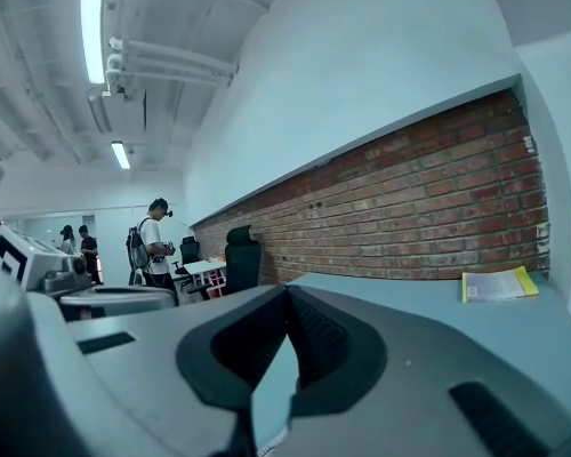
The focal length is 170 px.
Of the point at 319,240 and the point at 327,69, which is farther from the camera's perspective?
the point at 319,240

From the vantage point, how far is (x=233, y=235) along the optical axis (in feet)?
5.240

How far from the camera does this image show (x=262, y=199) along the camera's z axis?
4.995 ft

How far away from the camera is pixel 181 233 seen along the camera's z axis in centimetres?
411.0

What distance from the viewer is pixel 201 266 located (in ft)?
6.696

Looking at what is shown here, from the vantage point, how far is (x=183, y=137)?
2.937m

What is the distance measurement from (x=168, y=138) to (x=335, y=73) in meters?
3.628

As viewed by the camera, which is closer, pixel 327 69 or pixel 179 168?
pixel 327 69

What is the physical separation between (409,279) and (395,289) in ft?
0.345

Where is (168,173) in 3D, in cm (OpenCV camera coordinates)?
(-319.9, -141.5, 403.8)

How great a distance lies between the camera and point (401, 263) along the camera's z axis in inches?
27.96

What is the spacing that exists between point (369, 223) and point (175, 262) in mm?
4220

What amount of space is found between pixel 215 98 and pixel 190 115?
2.547ft

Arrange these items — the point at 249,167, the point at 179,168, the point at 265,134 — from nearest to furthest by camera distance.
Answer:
the point at 265,134, the point at 249,167, the point at 179,168

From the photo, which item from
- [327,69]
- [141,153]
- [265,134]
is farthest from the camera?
[141,153]

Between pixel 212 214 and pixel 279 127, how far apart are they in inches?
70.26

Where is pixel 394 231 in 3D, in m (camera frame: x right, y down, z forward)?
(0.498, 0.024, 0.713)

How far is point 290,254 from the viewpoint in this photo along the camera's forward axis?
1.323 metres

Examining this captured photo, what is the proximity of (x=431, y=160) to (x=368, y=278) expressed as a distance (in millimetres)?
639

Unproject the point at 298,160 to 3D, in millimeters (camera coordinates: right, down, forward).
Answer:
(74, -385, 925)

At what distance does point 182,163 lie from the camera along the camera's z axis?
4130 mm

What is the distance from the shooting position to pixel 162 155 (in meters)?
3.459
